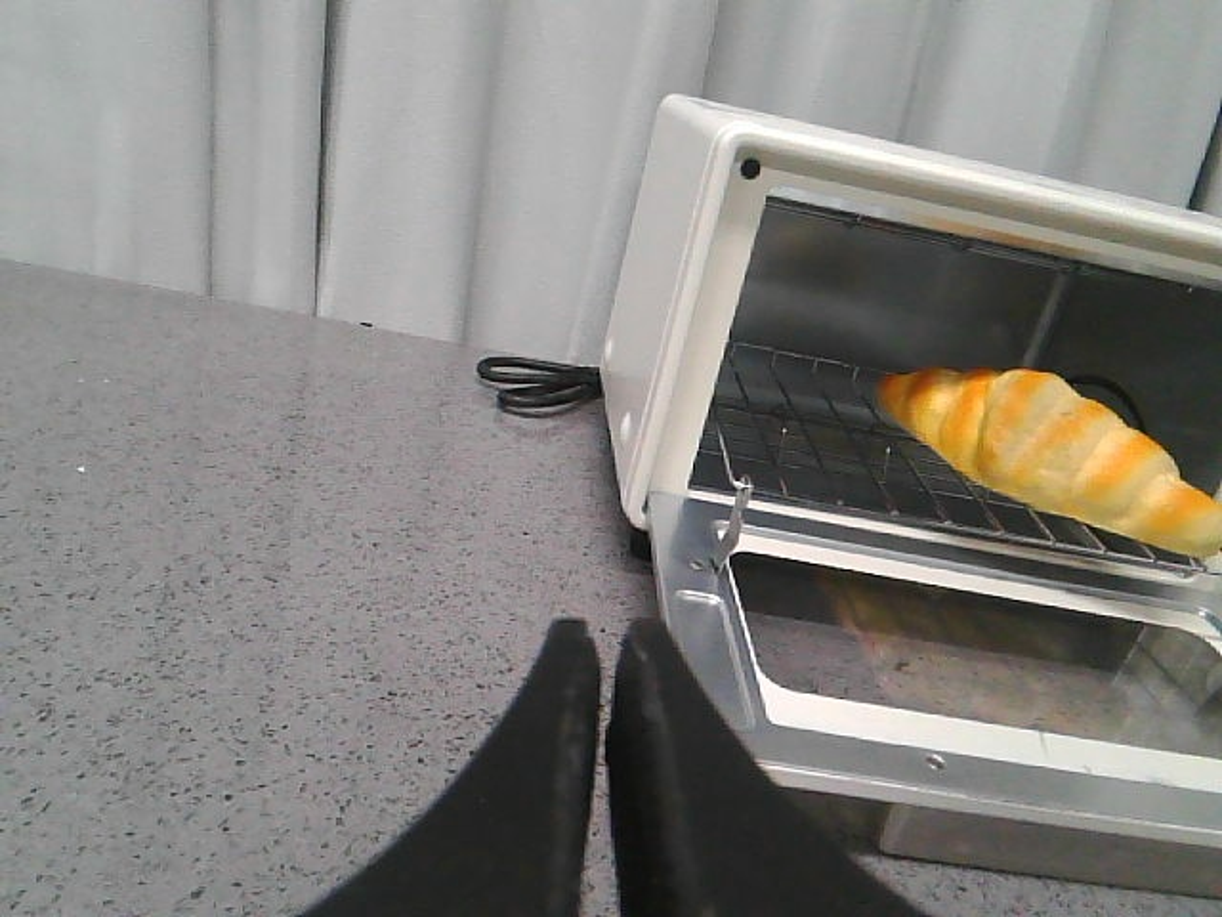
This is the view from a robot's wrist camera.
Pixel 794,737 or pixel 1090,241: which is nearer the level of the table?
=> pixel 794,737
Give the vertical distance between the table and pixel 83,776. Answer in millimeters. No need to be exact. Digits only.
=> 0
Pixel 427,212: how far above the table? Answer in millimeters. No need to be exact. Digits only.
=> 88
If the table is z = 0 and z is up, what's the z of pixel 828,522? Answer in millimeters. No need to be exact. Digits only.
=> 44
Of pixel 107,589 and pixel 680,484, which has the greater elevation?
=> pixel 680,484
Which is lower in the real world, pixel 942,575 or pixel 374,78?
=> pixel 942,575
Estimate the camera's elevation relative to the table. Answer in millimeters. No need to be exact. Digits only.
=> 224
